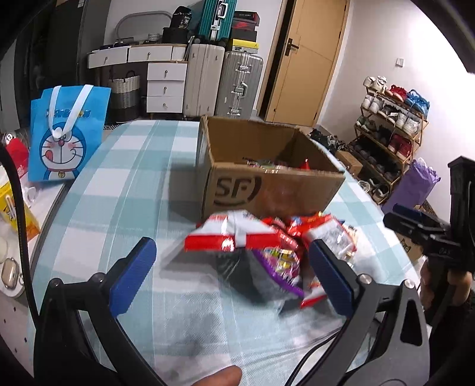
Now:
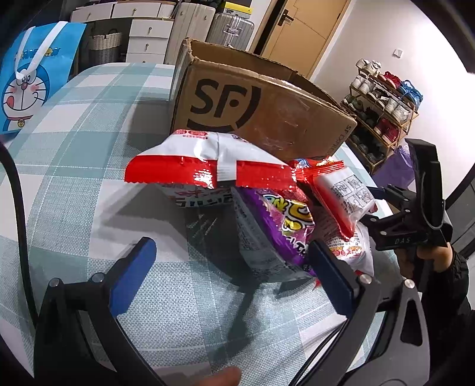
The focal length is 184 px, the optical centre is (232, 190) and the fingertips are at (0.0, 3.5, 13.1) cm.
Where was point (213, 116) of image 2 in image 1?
[231, 197]
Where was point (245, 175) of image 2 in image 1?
[251, 242]
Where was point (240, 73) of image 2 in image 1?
[245, 170]
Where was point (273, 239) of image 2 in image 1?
[270, 275]
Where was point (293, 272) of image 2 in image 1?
[286, 294]
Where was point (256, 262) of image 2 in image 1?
[263, 288]
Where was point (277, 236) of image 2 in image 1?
[272, 273]
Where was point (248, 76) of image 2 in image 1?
[251, 171]
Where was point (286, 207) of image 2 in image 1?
[279, 255]
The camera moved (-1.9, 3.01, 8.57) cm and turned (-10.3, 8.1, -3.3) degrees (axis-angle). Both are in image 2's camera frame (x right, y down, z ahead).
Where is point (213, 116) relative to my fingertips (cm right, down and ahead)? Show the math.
Match in image 1: (231, 197)
Lens distortion: too large to triangulate
Depth by eye ≈ 17.4 cm
Right of the camera ≈ -1.9 cm
Down from the camera ≈ -7.5 cm
Offset = (right, down, depth) − fingertips = (-1.9, -7.5, 17.4) − (0.0, 3.5, 13.1) = (-1.9, -11.0, 4.3) cm
Between the fingers? no
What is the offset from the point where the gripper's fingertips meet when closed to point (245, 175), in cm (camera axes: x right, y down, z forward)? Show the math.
Match in image 1: (251, 242)
Lens distortion: small
Without the rotation = (251, 242) rotated by (10.3, -8.1, 3.3) degrees = (223, 208)
Disparity in y = 208 − 175 = 33 px
Pixels from centre = 208 − 190 = 18 px
Depth = (focal length × move down − pixels from centre × move ahead) ÷ disparity = (184 × 3.01 − 18 × 8.57) ÷ 33 = (553.84 − 154.26) ÷ 33 = 399.58 ÷ 33 = 12.1 cm
Right of the camera = (x − centre x) × depth ÷ focal length = (245 − 232) × 12.1 ÷ 184 = 0.9 cm
Down from the camera = (y − centre y) × depth ÷ focal length = (175 − 190) × 12.1 ÷ 184 = -1.0 cm
Offset = (right, down, depth) − fingertips = (0.9, -1.0, 12.1) − (0.0, 3.5, 13.1) = (0.9, -4.5, -1.0) cm
Between the fingers? no
